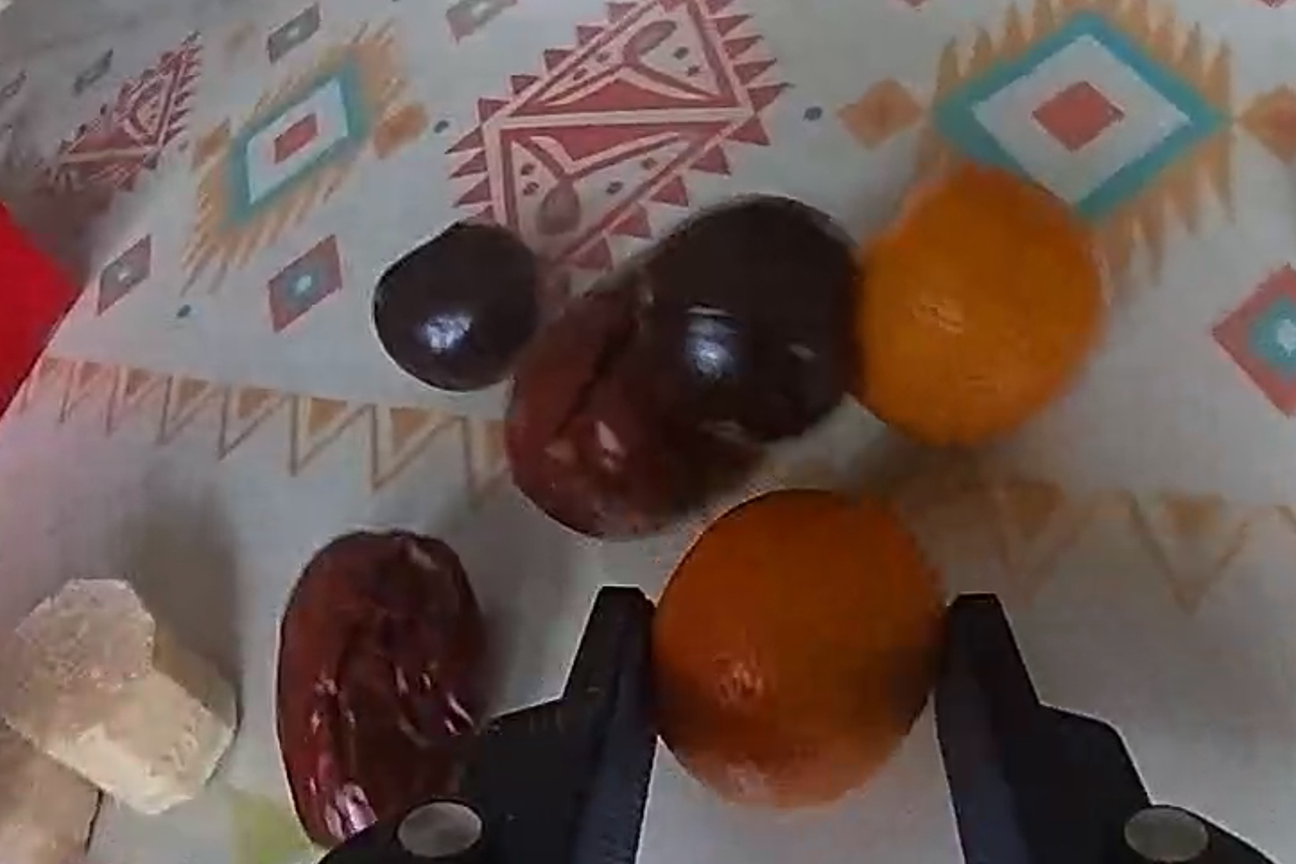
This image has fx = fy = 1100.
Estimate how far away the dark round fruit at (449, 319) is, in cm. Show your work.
Physical size ≈ 2.8 cm
Endpoints: (392, 356), (537, 263)
Size in pixels = √((537 - 392)² + (356 - 263)²) = 172 px
Distance from the camera = focal length × physical size / size in pixels = 1100 × 2.8 / 172 = 17.9 cm
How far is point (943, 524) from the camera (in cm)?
14.2
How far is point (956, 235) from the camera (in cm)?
12.6
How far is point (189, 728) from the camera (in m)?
0.141
